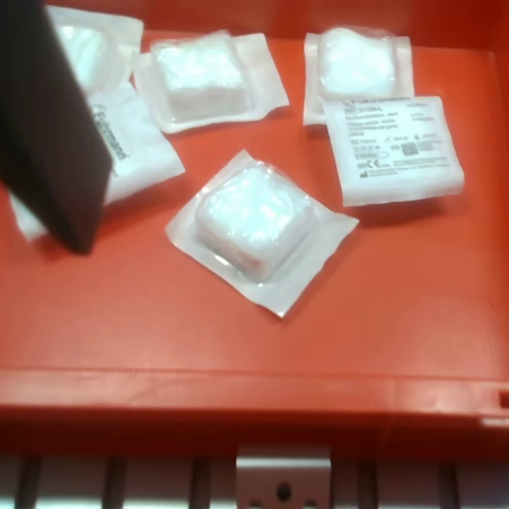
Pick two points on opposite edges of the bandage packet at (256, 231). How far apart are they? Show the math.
True size ~ 6.5 cm
Edges: (223, 278), (293, 182)
Apparent size = sqrt((293 - 223)**2 + (278 - 182)**2) = 119 px
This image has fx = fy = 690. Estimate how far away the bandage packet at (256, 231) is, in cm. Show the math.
Depth = focal length * true size / apparent size = 690 * 6.5 / 119 = 37.7 cm
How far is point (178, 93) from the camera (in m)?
0.41
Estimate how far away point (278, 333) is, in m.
0.36
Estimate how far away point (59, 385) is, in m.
0.27
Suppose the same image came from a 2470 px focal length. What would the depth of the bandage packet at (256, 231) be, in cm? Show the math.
Depth = focal length * true size / apparent size = 2470 * 6.5 / 119 = 134.9 cm
